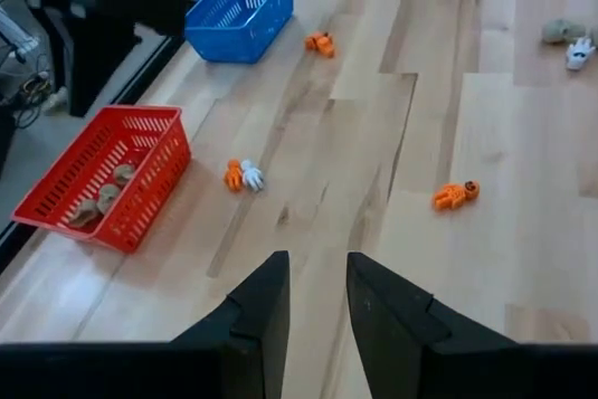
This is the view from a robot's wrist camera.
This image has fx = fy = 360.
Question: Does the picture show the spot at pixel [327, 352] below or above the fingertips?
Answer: below

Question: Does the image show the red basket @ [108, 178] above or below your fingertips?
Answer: above

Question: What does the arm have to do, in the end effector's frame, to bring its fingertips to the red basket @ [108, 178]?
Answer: left 20.9 centimeters, down 5.4 centimeters, forward 29.1 centimeters

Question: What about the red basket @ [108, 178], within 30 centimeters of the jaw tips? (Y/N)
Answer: N

